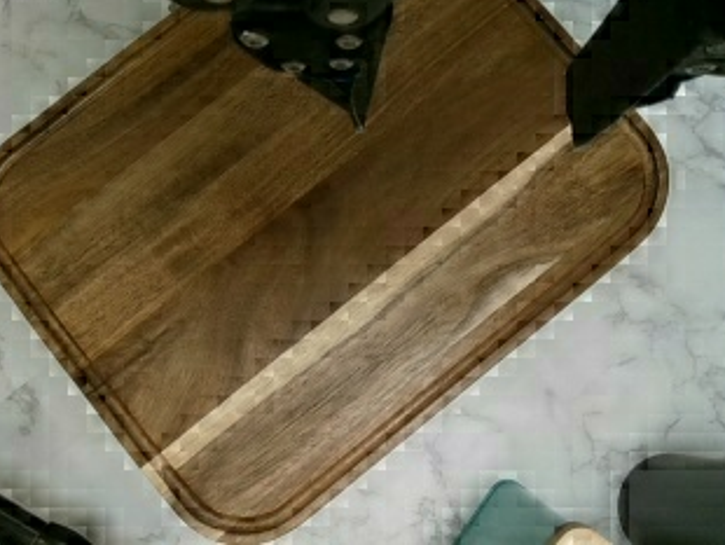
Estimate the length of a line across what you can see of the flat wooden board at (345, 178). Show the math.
Real size ≈ 39.8 cm
Endpoints: (80, 390), (550, 15)
Size in pixels = √((550 − 80)² + (390 − 15)²) = 601 px
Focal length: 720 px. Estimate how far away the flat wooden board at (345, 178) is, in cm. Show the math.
Distance = focal length × real size / size in pixels = 720 × 39.8 / 601 = 47.7 cm
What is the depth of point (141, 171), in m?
0.478
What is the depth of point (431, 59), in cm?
48.7
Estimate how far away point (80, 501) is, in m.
0.466
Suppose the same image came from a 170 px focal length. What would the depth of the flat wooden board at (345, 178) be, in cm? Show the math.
Distance = focal length × real size / size in pixels = 170 × 39.8 / 601 = 11.3 cm
